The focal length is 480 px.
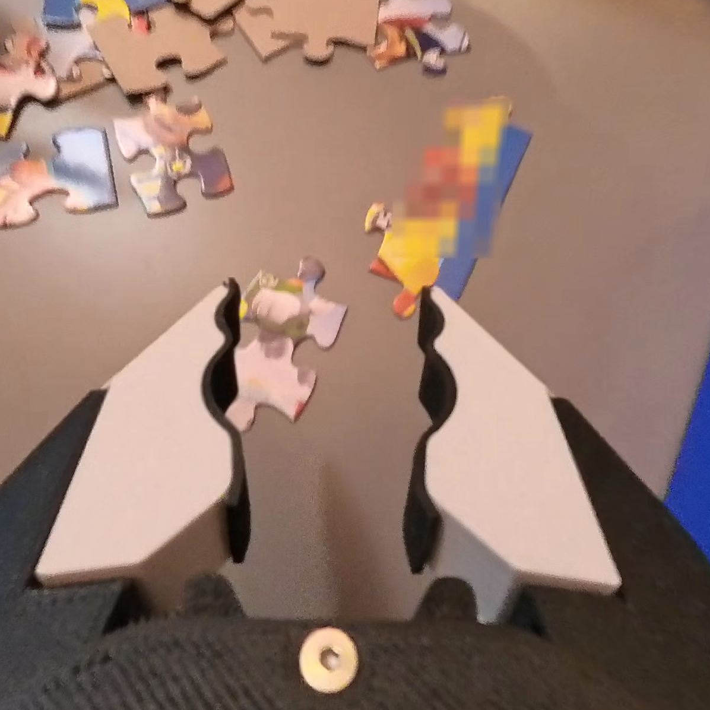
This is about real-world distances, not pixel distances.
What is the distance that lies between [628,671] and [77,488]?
0.075m

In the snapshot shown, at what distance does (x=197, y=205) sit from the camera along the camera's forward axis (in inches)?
8.80

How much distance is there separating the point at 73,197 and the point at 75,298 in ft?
0.170

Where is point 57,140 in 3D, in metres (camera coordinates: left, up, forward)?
(0.148, 0.107, 0.222)

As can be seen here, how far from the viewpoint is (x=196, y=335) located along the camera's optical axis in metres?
0.105

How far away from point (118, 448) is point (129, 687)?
0.038 metres

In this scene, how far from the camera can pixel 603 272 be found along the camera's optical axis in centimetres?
24.2

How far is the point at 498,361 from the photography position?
10.2 cm

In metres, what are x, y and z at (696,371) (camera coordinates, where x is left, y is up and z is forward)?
(-0.158, -0.006, 0.234)

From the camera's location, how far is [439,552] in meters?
0.076

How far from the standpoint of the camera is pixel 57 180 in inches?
8.55

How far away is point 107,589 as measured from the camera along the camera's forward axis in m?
0.060

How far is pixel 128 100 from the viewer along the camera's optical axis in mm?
234

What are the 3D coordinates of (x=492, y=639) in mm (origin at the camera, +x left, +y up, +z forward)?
(-14, -30, 54)

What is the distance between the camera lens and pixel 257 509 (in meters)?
0.193

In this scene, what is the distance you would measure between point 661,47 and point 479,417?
0.322m
